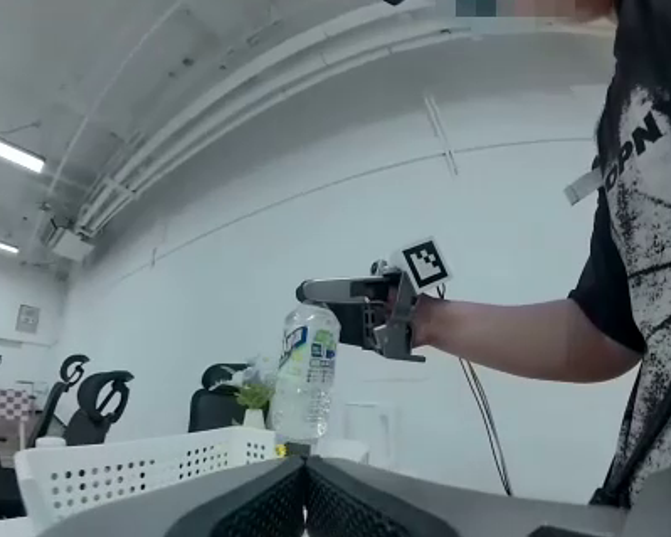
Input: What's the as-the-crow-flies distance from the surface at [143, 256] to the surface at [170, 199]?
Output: That's roughly 67.7 cm.
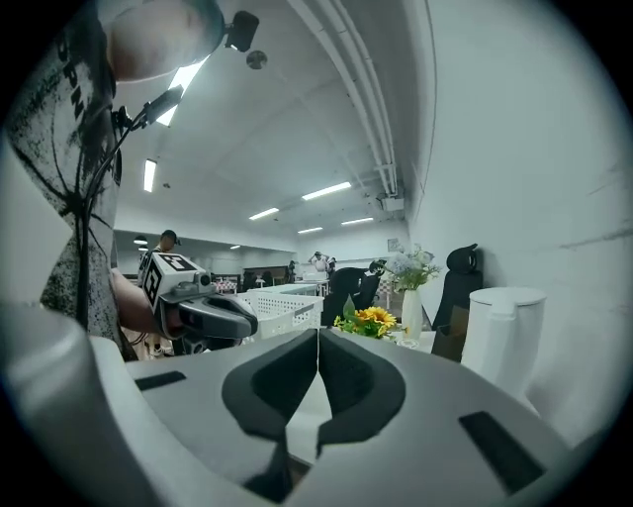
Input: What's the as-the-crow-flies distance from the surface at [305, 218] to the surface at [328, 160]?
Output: That's roughly 327.7 cm.
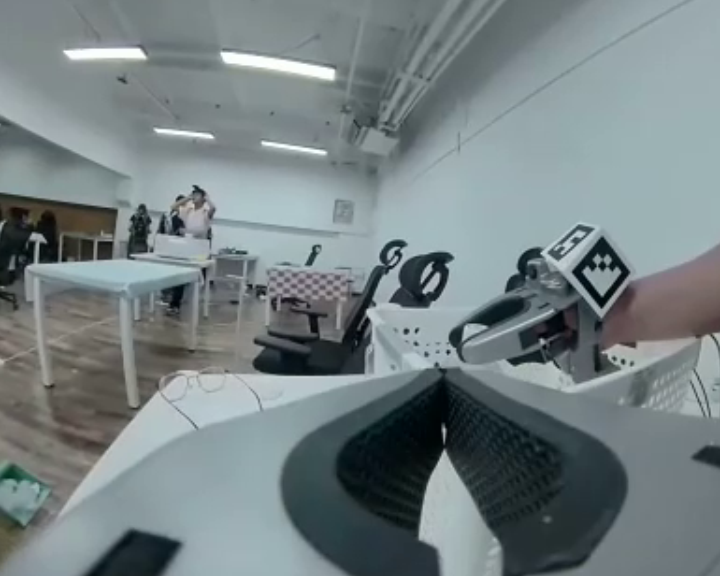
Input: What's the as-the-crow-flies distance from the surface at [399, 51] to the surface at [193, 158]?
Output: That's roughly 490.4 cm.
